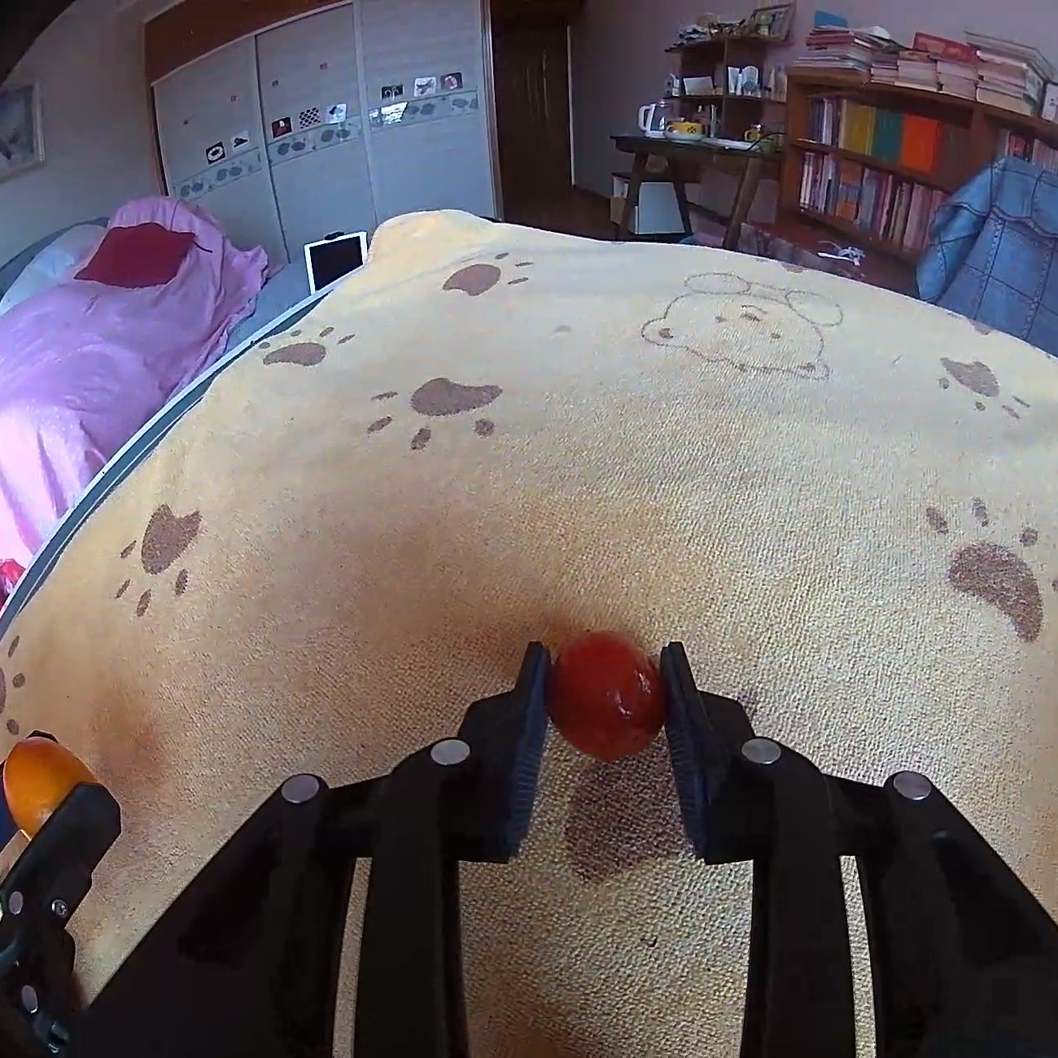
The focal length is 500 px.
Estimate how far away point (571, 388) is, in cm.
21.8
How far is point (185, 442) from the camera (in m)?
0.21
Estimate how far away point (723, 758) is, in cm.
7.9
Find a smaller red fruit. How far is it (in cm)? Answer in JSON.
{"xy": [604, 692], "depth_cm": 10.8}
